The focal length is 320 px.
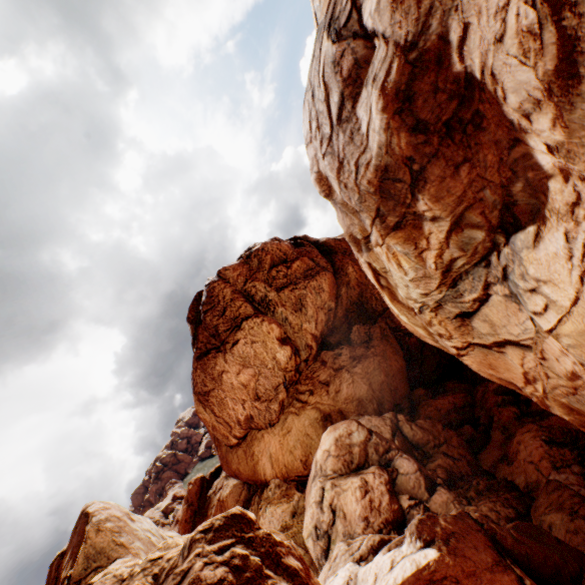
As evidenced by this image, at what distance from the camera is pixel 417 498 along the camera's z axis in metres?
23.4

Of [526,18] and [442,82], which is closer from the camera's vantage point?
[526,18]

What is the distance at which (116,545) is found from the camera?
82.7 feet

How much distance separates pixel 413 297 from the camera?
14.6 m

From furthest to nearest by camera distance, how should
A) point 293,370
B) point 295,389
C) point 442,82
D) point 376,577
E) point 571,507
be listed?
point 295,389 → point 293,370 → point 571,507 → point 376,577 → point 442,82

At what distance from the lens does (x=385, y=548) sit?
1401cm

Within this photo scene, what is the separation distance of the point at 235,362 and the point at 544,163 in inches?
1108

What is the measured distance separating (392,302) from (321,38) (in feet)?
40.6

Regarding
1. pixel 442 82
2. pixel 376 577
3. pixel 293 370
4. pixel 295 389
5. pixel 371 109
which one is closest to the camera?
pixel 442 82

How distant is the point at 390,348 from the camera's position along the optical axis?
37.0 meters

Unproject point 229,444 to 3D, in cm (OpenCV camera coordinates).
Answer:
(-651, 1570, 3278)

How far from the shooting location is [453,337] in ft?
43.6

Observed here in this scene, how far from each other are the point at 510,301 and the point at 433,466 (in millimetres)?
22803

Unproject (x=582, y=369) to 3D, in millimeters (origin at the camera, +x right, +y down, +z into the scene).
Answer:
(6803, 1806, 7744)

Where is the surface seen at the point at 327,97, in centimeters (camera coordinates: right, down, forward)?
(130, -743, 1236)

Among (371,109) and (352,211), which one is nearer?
(371,109)

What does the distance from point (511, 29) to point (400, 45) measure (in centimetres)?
325

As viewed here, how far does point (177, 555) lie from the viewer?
49.1 feet

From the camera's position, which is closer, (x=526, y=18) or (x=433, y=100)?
(x=526, y=18)

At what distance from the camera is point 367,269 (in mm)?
18695

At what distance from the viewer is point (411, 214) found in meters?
12.0

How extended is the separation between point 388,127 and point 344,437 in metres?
23.3

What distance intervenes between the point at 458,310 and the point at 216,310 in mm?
24713
